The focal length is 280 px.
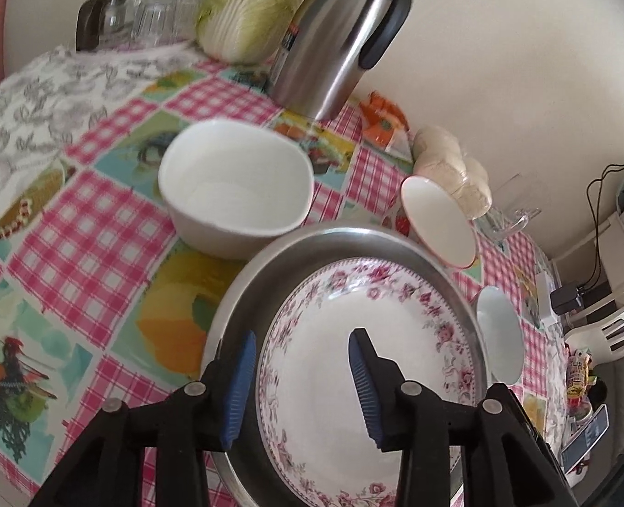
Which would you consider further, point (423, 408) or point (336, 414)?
point (336, 414)

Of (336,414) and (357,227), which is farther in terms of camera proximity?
(357,227)

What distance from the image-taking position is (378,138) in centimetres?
37.8

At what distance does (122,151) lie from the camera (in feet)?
0.73

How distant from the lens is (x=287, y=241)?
17.3cm

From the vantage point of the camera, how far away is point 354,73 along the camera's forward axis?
0.33m

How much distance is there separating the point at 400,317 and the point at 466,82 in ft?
1.64

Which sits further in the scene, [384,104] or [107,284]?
[384,104]

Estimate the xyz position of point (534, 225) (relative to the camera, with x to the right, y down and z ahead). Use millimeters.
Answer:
(611, -84, 591)

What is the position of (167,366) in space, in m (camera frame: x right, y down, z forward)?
(-0.096, 0.076, 0.160)

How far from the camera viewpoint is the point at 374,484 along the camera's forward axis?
0.14 meters

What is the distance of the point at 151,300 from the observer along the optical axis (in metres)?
0.18

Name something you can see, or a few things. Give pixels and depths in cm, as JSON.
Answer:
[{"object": "floral-rimmed white plate", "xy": [411, 331], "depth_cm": 21.5}, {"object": "steel pan", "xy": [251, 288], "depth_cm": 15.0}, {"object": "white bowl", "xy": [232, 191], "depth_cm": 25.0}]

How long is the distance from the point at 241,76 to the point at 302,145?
0.18 m

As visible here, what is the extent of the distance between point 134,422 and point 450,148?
18.19 inches

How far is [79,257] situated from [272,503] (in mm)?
212

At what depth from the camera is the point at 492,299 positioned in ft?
0.91

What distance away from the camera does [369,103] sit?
41.3 cm
